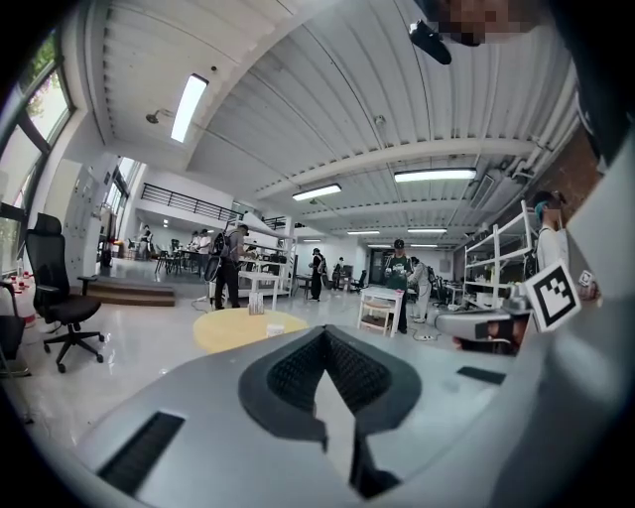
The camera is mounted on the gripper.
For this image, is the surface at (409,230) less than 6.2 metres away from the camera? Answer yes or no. Yes
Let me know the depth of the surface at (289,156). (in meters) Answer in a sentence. It's 2.39 metres away.
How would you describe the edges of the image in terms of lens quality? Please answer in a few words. Dark, with strong fisheye distortion
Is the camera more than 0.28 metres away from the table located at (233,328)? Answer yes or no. Yes
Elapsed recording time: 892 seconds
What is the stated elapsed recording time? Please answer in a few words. 892 seconds
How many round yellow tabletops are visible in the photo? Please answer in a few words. One round yellow tabletop
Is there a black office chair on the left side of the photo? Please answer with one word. Yes
